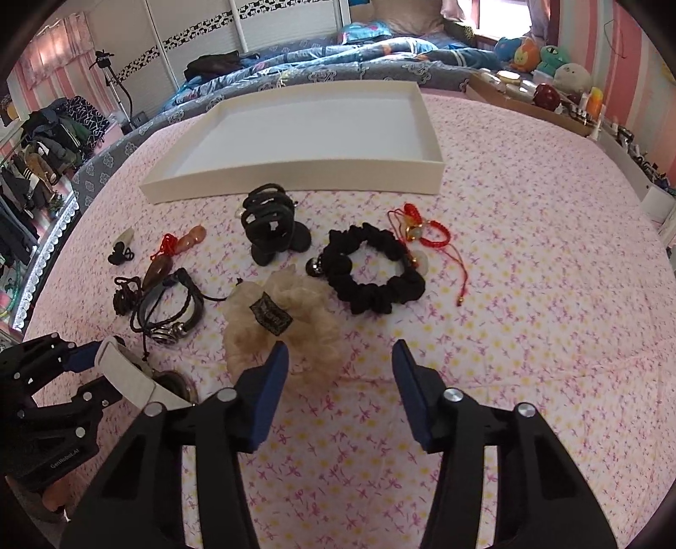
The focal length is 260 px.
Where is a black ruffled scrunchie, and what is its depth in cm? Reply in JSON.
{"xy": [402, 288], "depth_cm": 15.0}
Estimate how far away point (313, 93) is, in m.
0.336
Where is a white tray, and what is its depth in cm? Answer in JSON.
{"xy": [360, 134], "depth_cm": 27.0}
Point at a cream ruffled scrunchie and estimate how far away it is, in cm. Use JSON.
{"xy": [313, 338], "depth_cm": 14.2}
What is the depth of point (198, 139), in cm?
32.1
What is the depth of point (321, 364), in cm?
12.8
